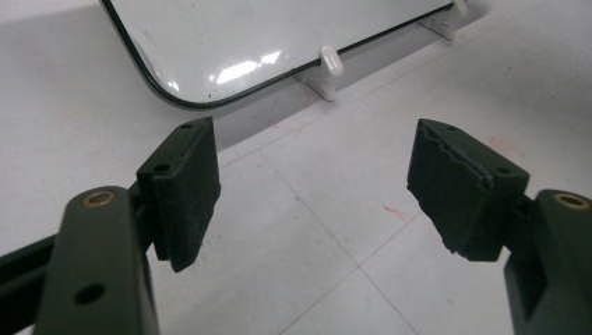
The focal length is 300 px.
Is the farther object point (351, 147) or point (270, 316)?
point (351, 147)

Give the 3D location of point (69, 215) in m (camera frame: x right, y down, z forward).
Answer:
(-0.052, 0.011, 0.068)

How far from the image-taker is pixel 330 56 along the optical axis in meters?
0.205

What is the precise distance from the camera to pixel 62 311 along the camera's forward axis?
4.8 cm

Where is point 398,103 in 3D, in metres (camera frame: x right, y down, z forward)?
(0.080, -0.050, 0.237)

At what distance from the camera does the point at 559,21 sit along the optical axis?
35.8 cm

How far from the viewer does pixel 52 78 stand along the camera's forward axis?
0.211 meters

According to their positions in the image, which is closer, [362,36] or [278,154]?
[278,154]

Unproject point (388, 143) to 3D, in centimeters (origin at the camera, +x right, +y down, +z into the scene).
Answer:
(6.5, -1.7, 21.1)

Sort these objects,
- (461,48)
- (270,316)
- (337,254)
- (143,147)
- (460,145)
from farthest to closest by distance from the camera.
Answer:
(461,48), (143,147), (337,254), (270,316), (460,145)

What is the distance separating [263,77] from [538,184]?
0.647 feet

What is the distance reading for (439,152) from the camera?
0.094 meters

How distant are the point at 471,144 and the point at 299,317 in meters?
0.104

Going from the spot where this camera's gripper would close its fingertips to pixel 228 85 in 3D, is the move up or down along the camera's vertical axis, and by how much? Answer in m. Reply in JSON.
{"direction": "up", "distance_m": 0.043}

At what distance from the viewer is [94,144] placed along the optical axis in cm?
18.3

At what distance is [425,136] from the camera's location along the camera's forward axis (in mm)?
101

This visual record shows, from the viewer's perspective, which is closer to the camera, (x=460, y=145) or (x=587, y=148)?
(x=460, y=145)

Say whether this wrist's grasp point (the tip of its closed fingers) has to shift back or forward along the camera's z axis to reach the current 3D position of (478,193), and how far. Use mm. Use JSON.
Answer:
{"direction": "back", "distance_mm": 30}

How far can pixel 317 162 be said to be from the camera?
7.62 inches

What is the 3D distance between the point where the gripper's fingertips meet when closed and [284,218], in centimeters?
6.9

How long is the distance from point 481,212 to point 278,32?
16.0 centimetres

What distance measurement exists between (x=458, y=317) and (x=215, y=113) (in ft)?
0.607

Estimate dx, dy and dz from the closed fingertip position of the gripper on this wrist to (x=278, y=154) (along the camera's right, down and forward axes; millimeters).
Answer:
(-16, -4, 86)

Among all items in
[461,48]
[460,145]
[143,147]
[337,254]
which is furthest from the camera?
[461,48]

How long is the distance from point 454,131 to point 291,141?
11.8 cm

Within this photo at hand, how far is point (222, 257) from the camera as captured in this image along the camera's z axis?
0.497 ft

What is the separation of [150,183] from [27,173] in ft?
0.475
